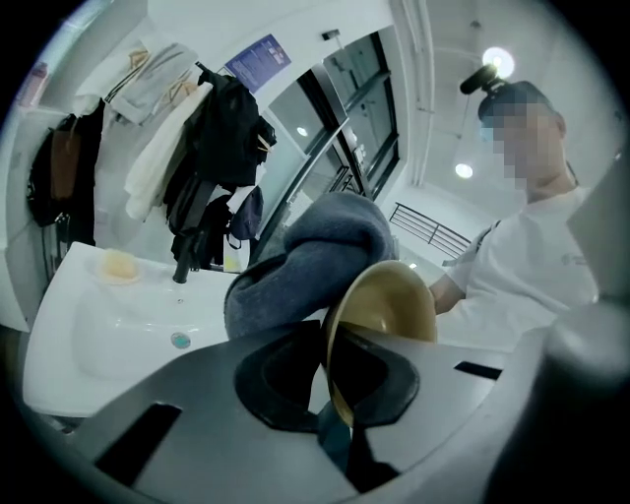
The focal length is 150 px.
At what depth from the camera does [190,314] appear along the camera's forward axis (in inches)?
11.87

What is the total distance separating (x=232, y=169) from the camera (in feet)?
2.004

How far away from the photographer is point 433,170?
3.647 metres

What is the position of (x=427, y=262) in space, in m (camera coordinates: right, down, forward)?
(3.441, 0.408, 4.078)

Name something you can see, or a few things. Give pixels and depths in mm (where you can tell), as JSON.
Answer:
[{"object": "bowl", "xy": [384, 310], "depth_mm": 128}, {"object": "cloth", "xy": [300, 267]}]

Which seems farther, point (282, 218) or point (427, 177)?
point (427, 177)

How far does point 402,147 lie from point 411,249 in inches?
124.56

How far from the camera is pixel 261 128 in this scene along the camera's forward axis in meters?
0.690

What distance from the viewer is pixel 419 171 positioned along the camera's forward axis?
4.042 m

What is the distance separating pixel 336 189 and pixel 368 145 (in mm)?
1365

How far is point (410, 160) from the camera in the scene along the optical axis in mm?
3841

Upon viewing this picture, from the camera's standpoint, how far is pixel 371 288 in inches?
4.86

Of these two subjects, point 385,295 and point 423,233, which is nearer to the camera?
point 385,295

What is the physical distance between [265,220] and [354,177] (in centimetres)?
194.5

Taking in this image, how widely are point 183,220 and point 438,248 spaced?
5610 mm

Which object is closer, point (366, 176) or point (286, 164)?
point (286, 164)

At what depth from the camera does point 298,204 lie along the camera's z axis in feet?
6.837

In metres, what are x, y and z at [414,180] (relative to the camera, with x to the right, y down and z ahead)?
(3.517, -2.527, 4.602)
